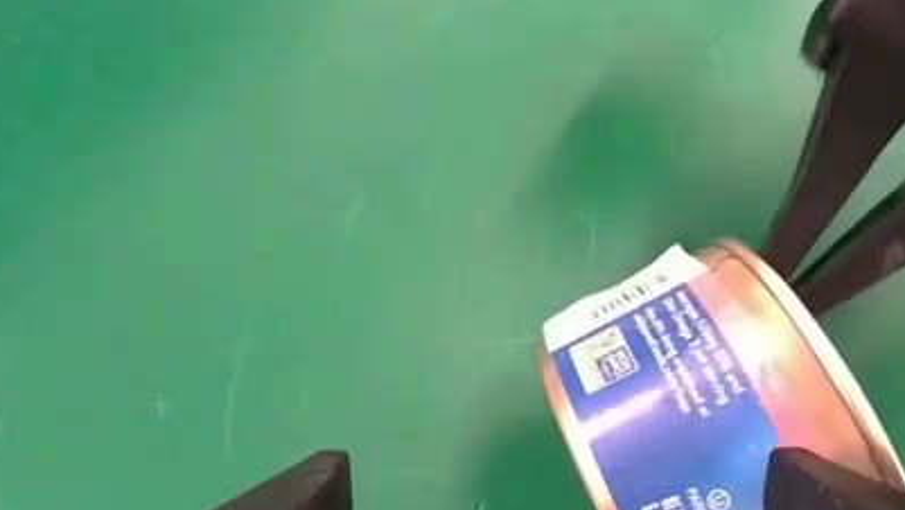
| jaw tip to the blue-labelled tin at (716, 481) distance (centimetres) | 2.4 |
